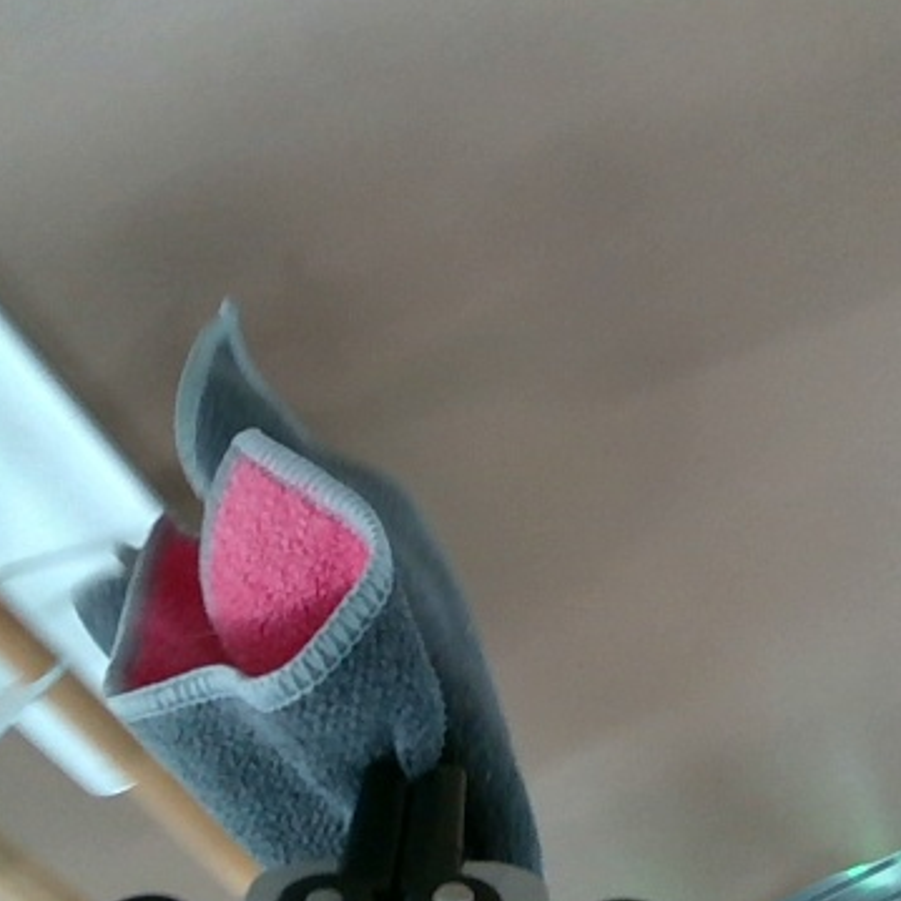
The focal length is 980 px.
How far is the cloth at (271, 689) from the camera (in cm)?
16.2
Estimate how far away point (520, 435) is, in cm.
42.4
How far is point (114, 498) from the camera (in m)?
0.383
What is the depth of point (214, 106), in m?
0.336
